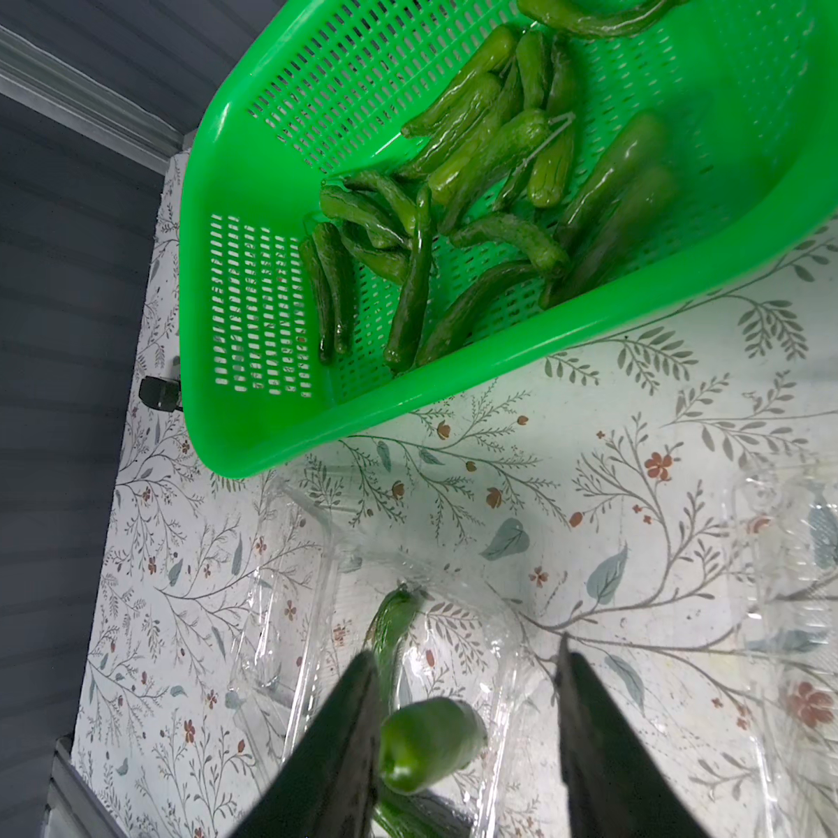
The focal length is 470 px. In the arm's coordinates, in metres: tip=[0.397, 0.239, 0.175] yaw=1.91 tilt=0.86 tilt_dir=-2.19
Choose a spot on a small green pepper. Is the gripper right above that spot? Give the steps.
Small green pepper: at (407, 752)
Where the gripper would land: (475, 678)
Error right in the picture ≈ -0.074 m
Error up in the picture ≈ -0.052 m
Picture right, in the arm's axes = (cos(yaw), sin(yaw)) = (cos(1.91), sin(1.91)) = (-0.333, 0.943)
Picture up, in the arm's axes = (-sin(yaw), cos(yaw)) = (-0.943, -0.333)
Move = error right × picture right + error up × picture up = -0.074 × (-0.333, 0.943) + (-0.052) × (-0.943, -0.333) = (0.074, -0.052) m
Target = tip + move = (0.397, 0.239) + (0.074, -0.052) = (0.471, 0.187) m
Distance to move = √(0.074² + (-0.052)²) = 0.090 m
Lined up (within 0.02 m)? 0.090 ≥ 0.02, so no
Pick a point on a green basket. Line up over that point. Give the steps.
Green basket: at (770, 82)
Where the gripper would land: (475, 678)
Error right in the picture ≈ 0.068 m
Error up in the picture ≈ 0.198 m
Picture right, in the arm's axes = (cos(yaw), sin(yaw)) = (cos(1.91), sin(1.91)) = (-0.333, 0.943)
Picture up, in the arm's axes = (-sin(yaw), cos(yaw)) = (-0.943, -0.333)
Move = error right × picture right + error up × picture up = 0.068 × (-0.333, 0.943) + 0.198 × (-0.943, -0.333) = (-0.209, -0.002) m
Target = tip + move = (0.397, 0.239) + (-0.209, -0.002) = (0.188, 0.237) m
Distance to move = √((-0.209)² + (-0.002)²) = 0.209 m
Lined up already (within 0.02 m)? 0.209 ≥ 0.02, so no
